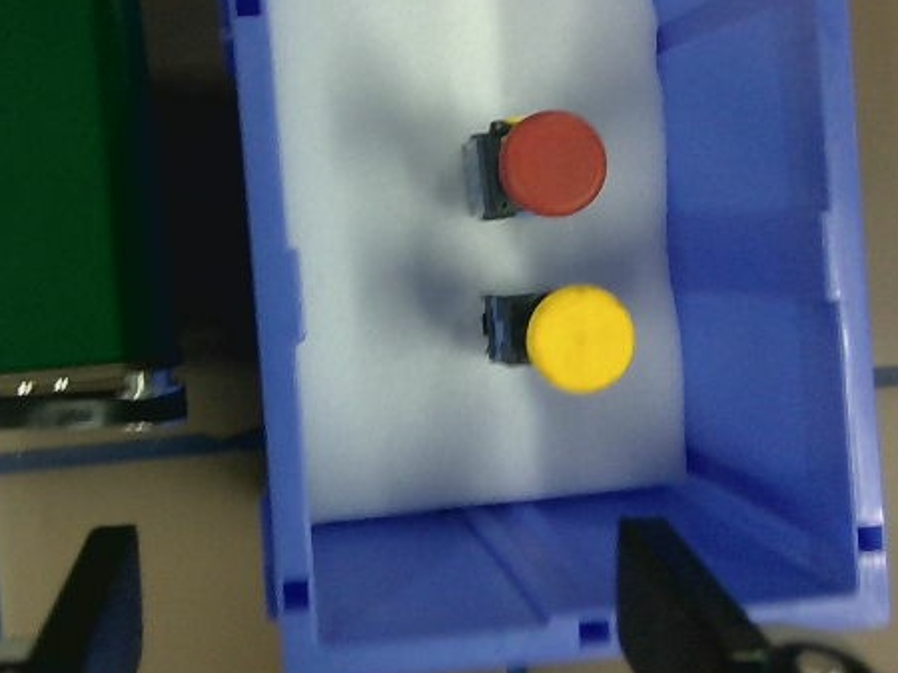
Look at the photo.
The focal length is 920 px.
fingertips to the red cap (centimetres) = 19.5
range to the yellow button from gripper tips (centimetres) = 18.6
